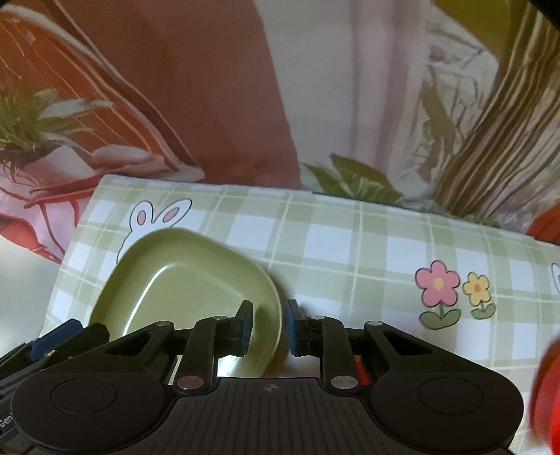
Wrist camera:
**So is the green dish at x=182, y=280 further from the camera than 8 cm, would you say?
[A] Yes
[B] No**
A

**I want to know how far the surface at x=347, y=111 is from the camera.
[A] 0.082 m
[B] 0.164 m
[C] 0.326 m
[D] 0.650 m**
B

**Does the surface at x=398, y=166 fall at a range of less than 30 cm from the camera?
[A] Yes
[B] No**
A

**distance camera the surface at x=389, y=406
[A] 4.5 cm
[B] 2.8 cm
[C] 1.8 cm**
A

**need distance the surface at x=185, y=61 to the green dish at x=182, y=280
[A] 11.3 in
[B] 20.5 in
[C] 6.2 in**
C

